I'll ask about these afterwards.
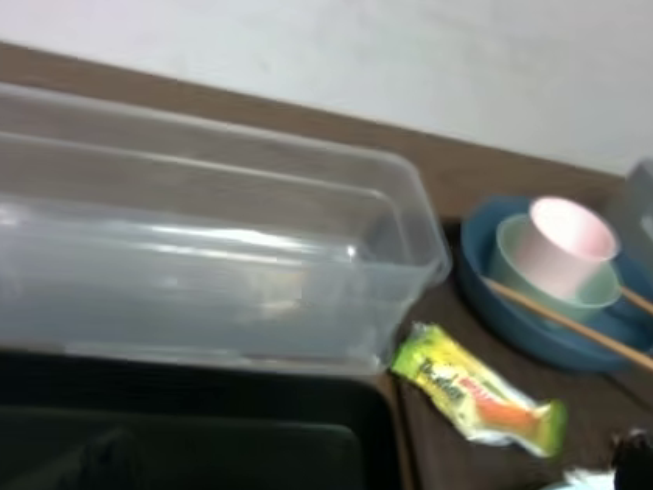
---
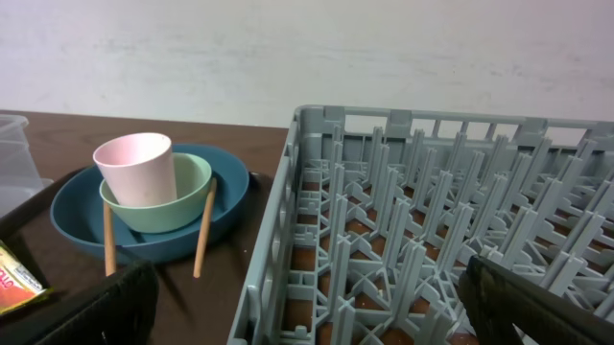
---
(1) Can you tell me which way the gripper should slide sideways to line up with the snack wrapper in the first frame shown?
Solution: right
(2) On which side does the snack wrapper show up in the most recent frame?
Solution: left
